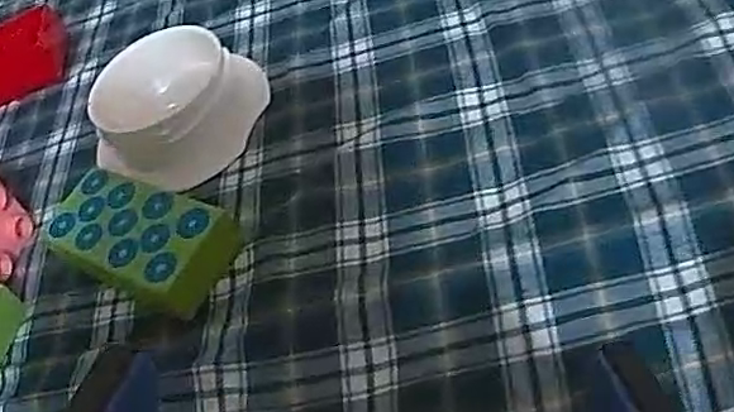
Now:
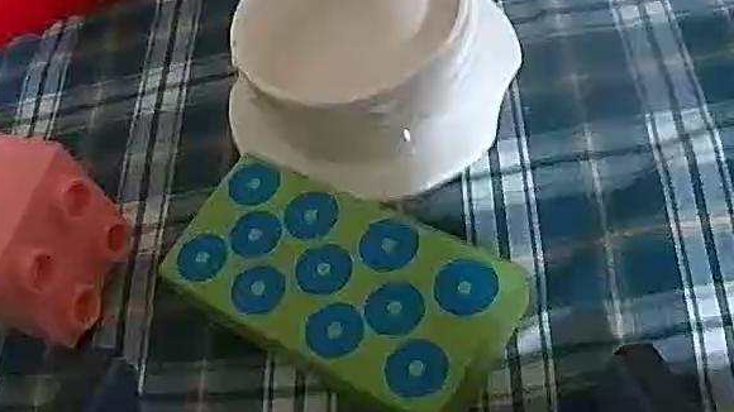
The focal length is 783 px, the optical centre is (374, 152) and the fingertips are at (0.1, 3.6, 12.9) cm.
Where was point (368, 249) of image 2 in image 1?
[146, 209]
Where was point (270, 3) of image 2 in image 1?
[113, 76]
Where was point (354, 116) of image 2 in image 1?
[151, 139]
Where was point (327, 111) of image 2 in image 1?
[131, 136]
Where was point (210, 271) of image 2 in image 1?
[66, 231]
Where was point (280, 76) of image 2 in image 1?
[109, 118]
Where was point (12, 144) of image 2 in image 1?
out of view
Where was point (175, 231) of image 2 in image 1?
[53, 215]
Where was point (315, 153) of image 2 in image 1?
[135, 165]
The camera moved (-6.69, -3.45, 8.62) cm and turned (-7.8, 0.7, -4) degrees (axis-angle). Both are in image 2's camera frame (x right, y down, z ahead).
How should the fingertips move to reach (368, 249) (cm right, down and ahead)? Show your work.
Same point in image 1: (146, 209)
Lens distortion: small
Corrected for the turn = (146, 209) rotated by (7.8, -0.7, 4) degrees = (136, 86)
Parallax in x = 136 − 368 = -232 px
Pixels from centre = 136 − 374 = -238 px
Depth = (focal length × move right − pixels from centre × move ahead) / parallax = (783 × (-6.69) − (-238) × 8.62) / (-232) = (-5238.27 − (-2051.56)) / (-232) = -3186.71 / (-232) = 13.7 cm
Right of the camera = (x − centre x) × depth / focal length = (368 − 374) × 13.7 / 783 = -0.1 cm
Down from the camera = (y − centre y) × depth / focal length = (249 − 152) × 13.7 / 783 = 1.7 cm
From the fingertips = (right, down, depth) − fingertips = (-0.1, 1.7, 13.7) − (0.1, 3.6, 12.9) = (-0.2, -1.9, 0.8) cm
Between the fingers? maybe
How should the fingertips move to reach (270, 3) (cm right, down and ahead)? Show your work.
Same point in image 1: (113, 76)
Lens distortion: too large to triangulate
Estimated depth ≈ 16.2 cm
Right of the camera = (x − centre x) × depth / focal length = (270 − 374) × 16.2 / 783 = -2.2 cm
Down from the camera = (y − centre y) × depth / focal length = (3 − 152) × 16.2 / 783 = -3.1 cm
From the fingertips = (right, down, depth) − fingertips = (-2.2, -3.1, 16.2) − (0.1, 3.6, 12.9) = (-2.3, -6.7, 3.3) cm
Between the fingers? no
